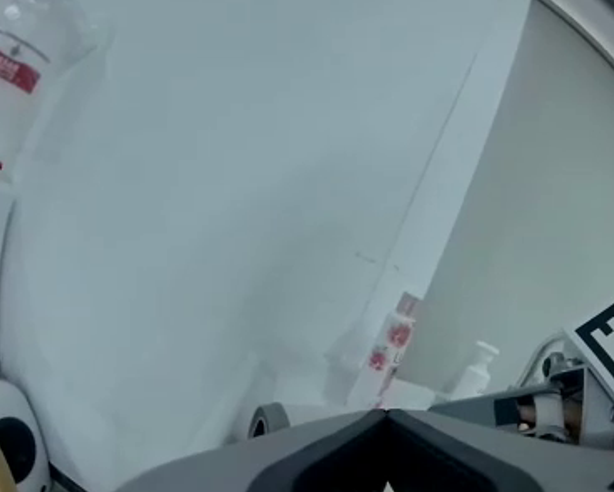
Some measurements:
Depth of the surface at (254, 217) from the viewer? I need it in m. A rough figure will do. About 0.47 metres.
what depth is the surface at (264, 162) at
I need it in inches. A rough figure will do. About 19 inches.
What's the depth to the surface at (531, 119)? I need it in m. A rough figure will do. About 0.59 metres.
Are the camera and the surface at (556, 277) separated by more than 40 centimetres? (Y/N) Y.
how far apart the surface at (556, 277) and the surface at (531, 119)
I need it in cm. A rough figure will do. About 55 centimetres.
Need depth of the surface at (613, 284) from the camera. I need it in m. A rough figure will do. About 0.50 metres.
